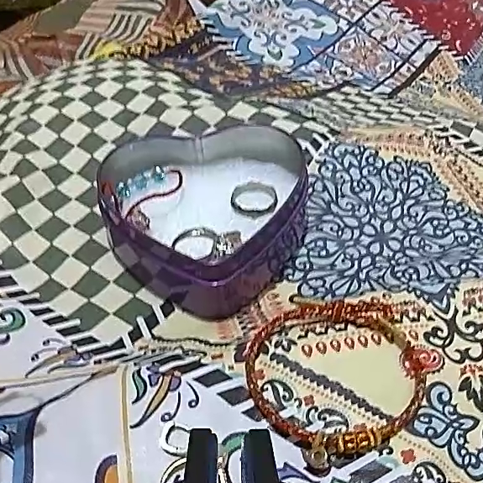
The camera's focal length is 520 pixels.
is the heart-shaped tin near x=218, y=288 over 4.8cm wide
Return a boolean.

True

